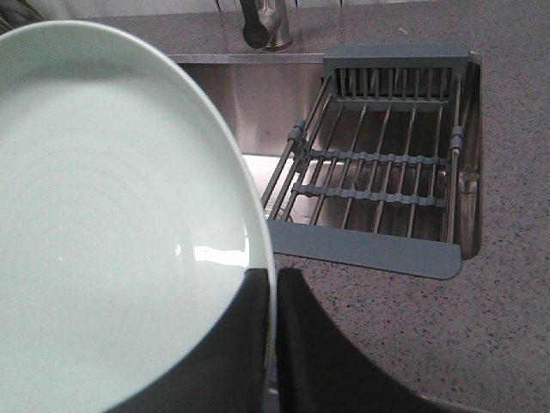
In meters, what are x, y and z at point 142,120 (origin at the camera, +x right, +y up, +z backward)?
(-0.047, 0.026, -0.155)

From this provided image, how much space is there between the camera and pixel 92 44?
0.15 metres

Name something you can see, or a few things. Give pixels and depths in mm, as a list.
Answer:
- plate (112, 215): 155 mm
- drying rack (378, 163): 539 mm

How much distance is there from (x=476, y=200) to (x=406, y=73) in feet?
0.88

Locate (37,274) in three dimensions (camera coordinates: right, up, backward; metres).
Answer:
(-0.087, -0.030, -0.158)

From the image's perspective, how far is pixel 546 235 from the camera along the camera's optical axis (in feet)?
1.08

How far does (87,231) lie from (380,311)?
0.22 meters

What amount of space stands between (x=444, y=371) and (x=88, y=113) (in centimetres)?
24.7

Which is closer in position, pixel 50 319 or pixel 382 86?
pixel 50 319

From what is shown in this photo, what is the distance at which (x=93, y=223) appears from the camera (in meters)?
0.16

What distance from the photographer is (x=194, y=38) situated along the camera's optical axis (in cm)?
74.8

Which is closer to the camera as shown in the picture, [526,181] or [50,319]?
[50,319]

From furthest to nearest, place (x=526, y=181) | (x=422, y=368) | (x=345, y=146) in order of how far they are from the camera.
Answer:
1. (x=345, y=146)
2. (x=526, y=181)
3. (x=422, y=368)

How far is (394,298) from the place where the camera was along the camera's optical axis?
31.1cm

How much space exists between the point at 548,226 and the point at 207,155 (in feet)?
1.00

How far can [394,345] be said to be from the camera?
0.28 metres

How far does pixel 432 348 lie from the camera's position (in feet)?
0.91

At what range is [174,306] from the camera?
14.5cm
